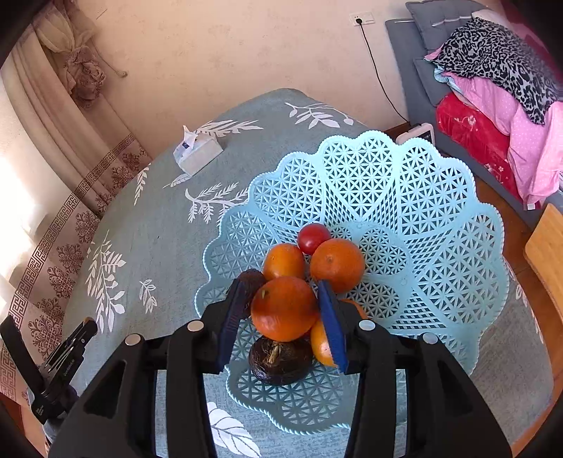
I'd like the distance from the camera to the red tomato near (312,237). 169 mm
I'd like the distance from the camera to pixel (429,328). 97 mm
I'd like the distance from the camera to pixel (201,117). 1051 mm
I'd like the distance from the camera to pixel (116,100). 811 mm
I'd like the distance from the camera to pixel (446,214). 118 mm
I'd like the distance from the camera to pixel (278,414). 84 mm
